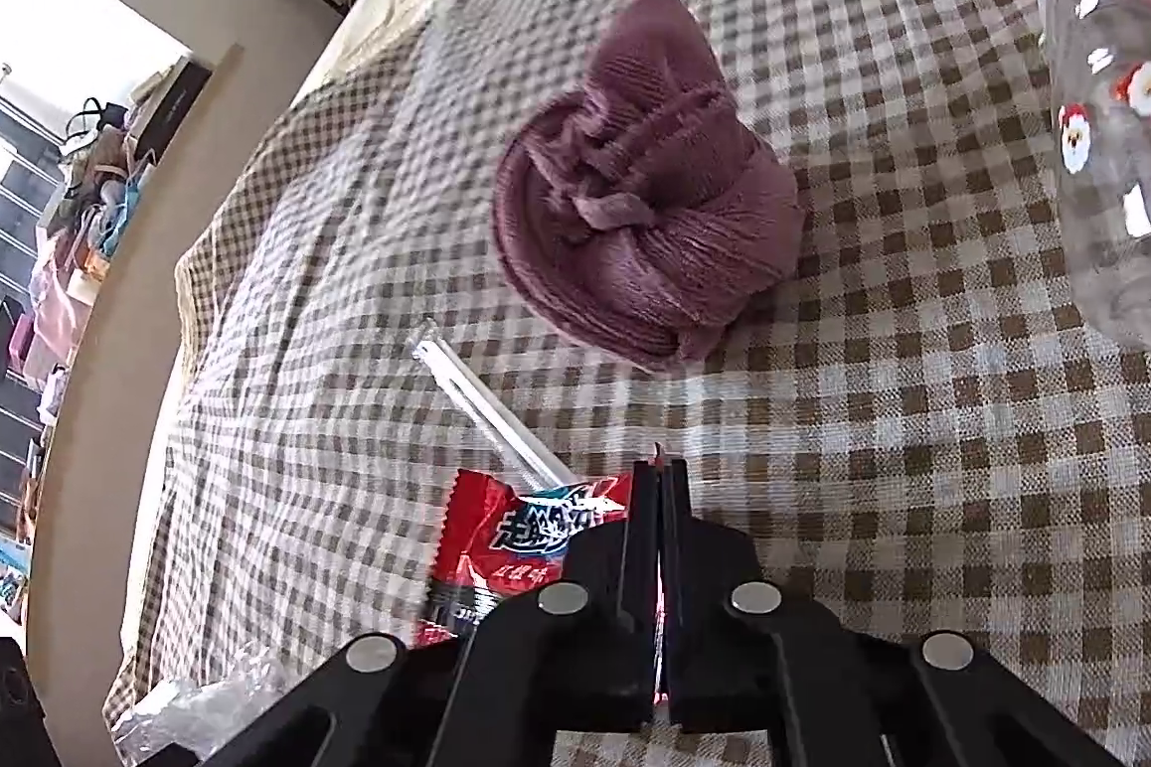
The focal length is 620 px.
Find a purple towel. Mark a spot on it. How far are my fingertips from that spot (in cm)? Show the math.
Where the fingertips would meet: pixel (664, 491), depth ≈ 12.9 cm
Purple towel: pixel (645, 220), depth ≈ 13.6 cm
Ahead = object depth − fingertip depth = 13.6 − 12.9 = 0.7 cm
Right of the fingertips ≈ -0.4 cm
Down from the fingertips ≈ -5.9 cm
Straight-line distance = √(ahead² + right² + down²) = √(0.7² + (-0.4)² + (-5.9)²) = 6.0 cm
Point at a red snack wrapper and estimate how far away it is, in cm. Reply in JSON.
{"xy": [526, 537], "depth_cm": 14.2}
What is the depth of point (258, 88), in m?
1.296
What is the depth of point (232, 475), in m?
0.285
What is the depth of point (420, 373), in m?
0.214
